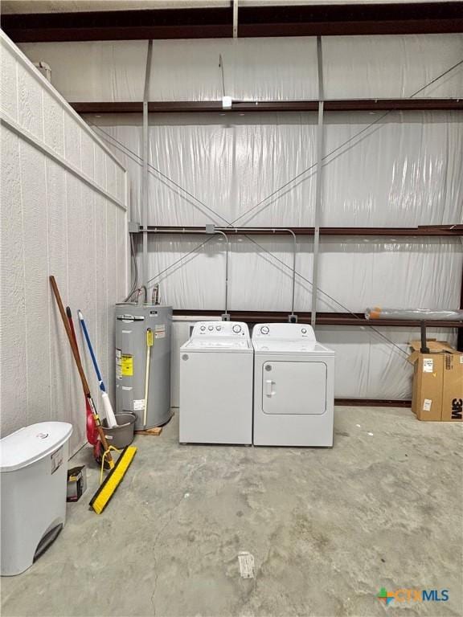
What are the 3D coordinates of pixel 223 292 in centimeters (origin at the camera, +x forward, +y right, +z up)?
(290, -8, 18)

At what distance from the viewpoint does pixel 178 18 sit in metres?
2.44

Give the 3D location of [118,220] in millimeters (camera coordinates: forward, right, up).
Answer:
(2604, -1118, 871)

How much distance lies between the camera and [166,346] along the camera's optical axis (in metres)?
2.41

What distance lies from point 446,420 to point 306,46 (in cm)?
401

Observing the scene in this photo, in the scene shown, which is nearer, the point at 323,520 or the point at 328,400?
the point at 323,520

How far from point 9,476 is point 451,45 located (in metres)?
4.88

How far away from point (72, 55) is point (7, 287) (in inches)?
118

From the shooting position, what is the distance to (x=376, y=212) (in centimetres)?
281

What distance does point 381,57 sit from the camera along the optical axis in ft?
8.85

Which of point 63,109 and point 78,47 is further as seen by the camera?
point 78,47

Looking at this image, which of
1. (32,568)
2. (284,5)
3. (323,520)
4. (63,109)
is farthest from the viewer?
(284,5)

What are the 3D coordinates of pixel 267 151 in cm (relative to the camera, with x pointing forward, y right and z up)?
(278, 38, 166)

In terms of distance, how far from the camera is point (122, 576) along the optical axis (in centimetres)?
115

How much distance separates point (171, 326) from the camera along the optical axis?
2496 mm

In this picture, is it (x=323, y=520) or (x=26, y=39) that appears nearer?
(x=323, y=520)

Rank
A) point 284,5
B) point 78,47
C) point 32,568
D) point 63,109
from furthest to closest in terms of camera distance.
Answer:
point 78,47 > point 284,5 > point 63,109 > point 32,568

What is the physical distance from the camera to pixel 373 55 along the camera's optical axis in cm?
270

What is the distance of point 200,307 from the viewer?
9.63 ft

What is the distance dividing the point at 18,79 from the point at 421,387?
3.79 metres

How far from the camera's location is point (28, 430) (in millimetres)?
1290

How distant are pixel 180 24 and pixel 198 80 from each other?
420 mm

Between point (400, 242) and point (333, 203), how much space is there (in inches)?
32.6
